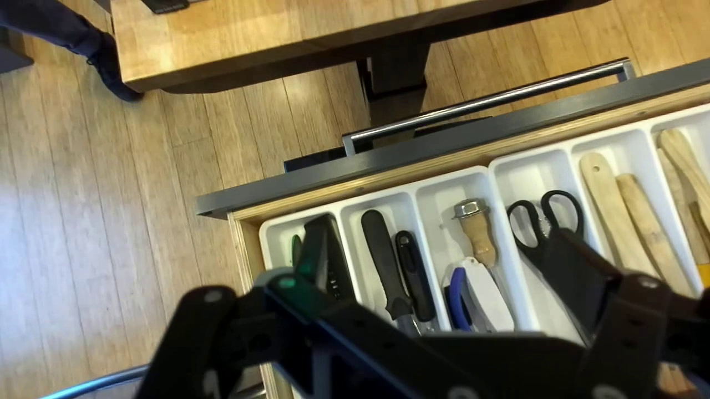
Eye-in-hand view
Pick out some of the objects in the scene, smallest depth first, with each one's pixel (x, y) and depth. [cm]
1. wooden handled tool: [660, 251], 46.2 cm
2. wooden drawer: [245, 223], 47.1 cm
3. black handled knife: [399, 305], 47.9 cm
4. wooden handled tool: [471, 214], 48.0 cm
5. wooden handled tool: [677, 148], 48.7 cm
6. wooden handled tool: [598, 175], 49.6 cm
7. white cutlery tray: [423, 208], 51.5 cm

